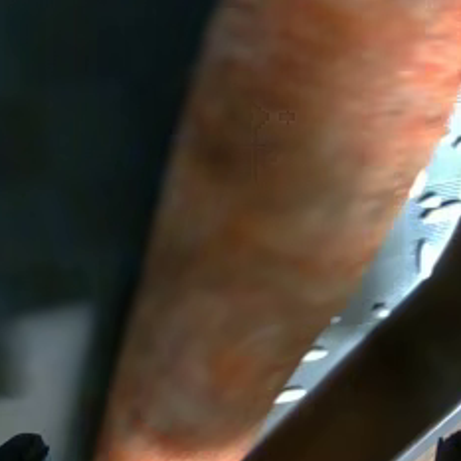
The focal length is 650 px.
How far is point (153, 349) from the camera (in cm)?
8.6
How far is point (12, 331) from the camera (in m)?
0.097
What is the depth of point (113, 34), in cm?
7.7
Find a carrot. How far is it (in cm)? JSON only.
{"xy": [339, 38], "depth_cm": 6.0}
